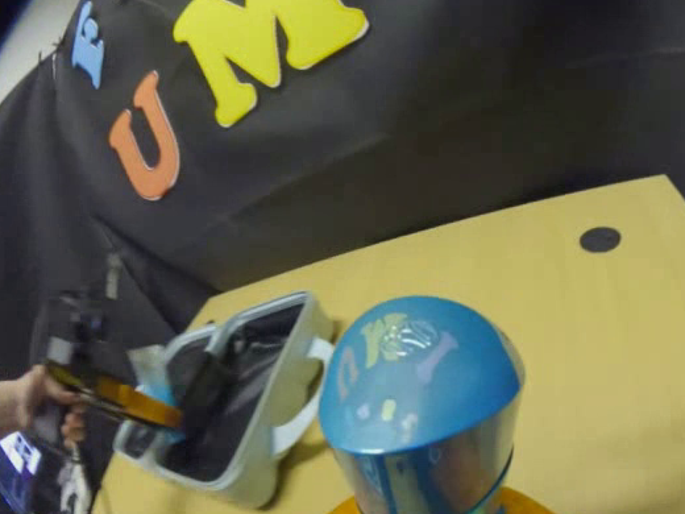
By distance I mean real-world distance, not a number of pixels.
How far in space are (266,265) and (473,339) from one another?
38.39 inches

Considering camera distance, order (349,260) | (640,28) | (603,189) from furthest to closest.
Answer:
1. (349,260)
2. (603,189)
3. (640,28)

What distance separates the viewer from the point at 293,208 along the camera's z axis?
2.919 feet

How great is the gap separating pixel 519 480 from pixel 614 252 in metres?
0.36

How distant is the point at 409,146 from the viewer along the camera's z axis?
0.72 meters

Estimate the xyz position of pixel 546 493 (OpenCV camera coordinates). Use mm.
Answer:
(161, 217, 275)

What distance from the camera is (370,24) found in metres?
0.61

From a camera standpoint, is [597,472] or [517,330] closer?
[597,472]

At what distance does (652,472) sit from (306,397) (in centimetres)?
41.6

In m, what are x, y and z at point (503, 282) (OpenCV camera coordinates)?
(0.214, 0.035, 0.549)

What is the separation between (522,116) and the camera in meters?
0.62

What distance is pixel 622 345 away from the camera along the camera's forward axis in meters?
0.36

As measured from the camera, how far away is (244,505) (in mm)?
413

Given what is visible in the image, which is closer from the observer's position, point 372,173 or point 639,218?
point 639,218

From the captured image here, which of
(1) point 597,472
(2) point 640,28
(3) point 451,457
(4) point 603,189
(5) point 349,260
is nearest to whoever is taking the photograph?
(3) point 451,457

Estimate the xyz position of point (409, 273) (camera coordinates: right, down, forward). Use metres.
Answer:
(0.107, 0.028, 0.694)

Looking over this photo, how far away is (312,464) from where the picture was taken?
44.9 centimetres

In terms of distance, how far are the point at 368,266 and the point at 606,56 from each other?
1.900 feet

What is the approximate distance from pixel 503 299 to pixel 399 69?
44.6 centimetres

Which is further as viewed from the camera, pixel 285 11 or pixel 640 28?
pixel 285 11

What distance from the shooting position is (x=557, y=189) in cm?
67.3

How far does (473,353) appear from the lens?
2.84 inches

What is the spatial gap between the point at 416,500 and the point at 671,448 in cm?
32.3
